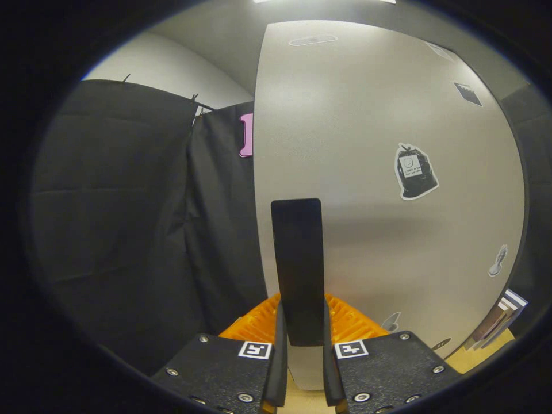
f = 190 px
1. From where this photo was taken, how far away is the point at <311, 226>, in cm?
11.6 centimeters.
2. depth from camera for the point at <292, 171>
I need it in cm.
14.7 centimeters.
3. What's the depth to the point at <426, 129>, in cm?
11.8 centimeters.
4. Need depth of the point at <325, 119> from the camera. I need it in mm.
141 millimeters.
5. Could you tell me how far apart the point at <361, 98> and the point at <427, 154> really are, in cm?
8.4 centimeters.
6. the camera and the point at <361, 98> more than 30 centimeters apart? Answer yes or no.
No.
